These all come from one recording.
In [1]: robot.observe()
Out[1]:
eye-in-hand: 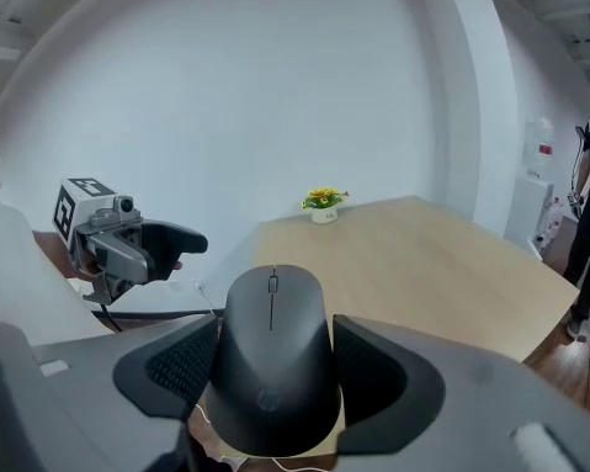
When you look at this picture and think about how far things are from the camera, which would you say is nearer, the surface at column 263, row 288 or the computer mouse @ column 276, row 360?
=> The computer mouse @ column 276, row 360
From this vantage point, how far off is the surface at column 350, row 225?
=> Around 86.1 cm
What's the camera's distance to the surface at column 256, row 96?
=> Around 77.4 cm
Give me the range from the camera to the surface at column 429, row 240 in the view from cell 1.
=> Around 62.9 cm
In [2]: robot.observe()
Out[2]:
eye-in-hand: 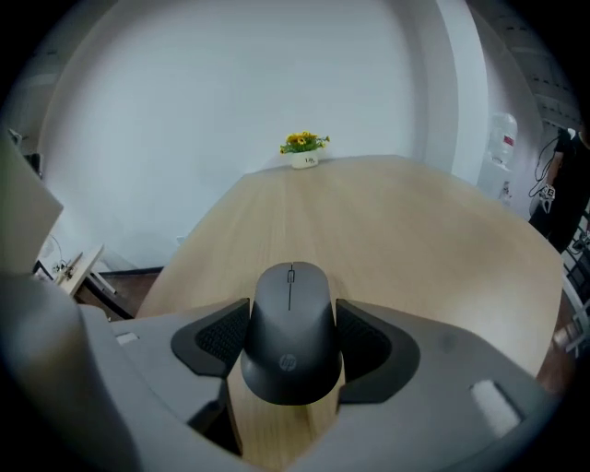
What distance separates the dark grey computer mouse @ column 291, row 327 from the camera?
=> Around 7.5 cm
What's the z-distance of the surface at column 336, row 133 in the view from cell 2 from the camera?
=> Around 66.5 cm
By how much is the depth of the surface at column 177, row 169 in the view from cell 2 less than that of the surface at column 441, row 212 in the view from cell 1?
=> 13.1 cm
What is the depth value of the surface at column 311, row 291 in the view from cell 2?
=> Around 9.4 cm
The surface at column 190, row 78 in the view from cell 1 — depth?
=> Around 68.2 cm
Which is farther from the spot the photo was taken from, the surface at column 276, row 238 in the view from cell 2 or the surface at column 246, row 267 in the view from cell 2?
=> The surface at column 276, row 238 in the view from cell 2
